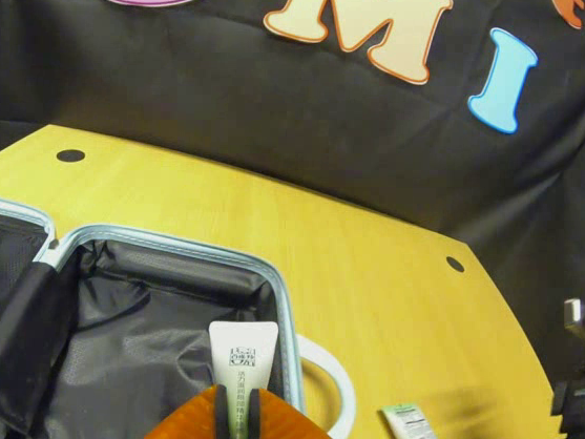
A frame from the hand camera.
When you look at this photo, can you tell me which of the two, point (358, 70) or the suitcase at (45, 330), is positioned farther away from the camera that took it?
Point (358, 70) is the more distant one.

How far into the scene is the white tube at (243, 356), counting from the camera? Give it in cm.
13.1 centimetres.

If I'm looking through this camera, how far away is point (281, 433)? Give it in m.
Approximately 0.091 metres.

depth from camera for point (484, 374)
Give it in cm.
41.0 centimetres from the camera.

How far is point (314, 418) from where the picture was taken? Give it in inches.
Maybe 10.5 inches.

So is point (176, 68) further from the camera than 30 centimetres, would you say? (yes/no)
Yes.

